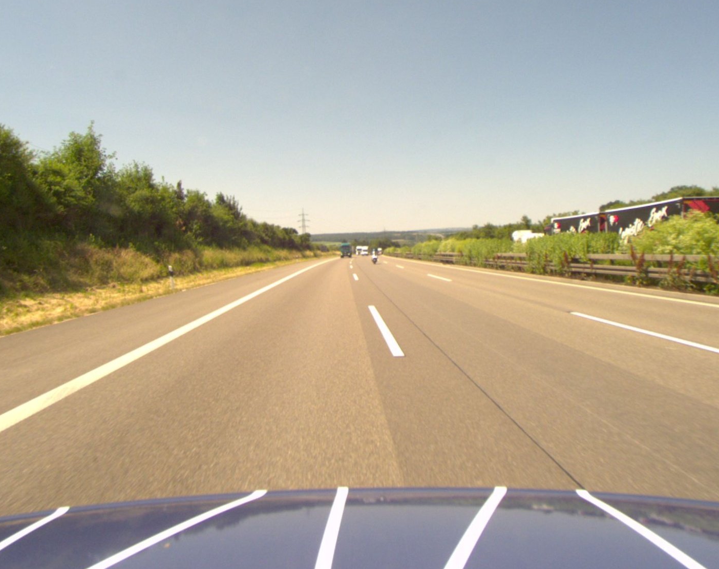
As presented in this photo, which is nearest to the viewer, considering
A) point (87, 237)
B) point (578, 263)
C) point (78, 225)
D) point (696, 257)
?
point (696, 257)

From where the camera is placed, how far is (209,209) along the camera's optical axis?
45.9 m

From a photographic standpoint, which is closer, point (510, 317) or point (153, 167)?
point (510, 317)

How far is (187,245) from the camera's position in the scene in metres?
35.2

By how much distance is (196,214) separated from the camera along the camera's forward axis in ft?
143

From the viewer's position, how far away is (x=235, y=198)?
199 ft

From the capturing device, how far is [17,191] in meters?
19.3

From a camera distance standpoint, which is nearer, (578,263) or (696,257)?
(696,257)

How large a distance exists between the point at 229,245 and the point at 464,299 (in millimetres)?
37993

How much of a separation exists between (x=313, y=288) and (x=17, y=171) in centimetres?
1364

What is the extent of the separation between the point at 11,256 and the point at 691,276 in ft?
70.6

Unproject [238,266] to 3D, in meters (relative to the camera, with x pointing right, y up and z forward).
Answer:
(-11.53, 1.80, 43.40)

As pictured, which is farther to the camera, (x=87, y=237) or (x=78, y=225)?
(x=87, y=237)

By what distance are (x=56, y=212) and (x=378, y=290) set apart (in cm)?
1563

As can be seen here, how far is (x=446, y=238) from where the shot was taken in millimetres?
50456

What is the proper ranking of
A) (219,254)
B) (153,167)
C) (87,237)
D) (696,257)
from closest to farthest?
(696,257), (87,237), (153,167), (219,254)

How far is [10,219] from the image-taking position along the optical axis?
19392 millimetres

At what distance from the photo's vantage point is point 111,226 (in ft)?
87.5

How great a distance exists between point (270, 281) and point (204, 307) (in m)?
11.7

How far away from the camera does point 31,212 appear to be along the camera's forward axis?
19.8 m

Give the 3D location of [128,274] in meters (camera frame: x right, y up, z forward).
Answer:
(-11.28, 0.51, 22.26)

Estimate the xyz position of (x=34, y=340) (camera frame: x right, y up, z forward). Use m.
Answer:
(-6.67, -1.12, 9.35)

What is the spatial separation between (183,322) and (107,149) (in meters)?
20.9
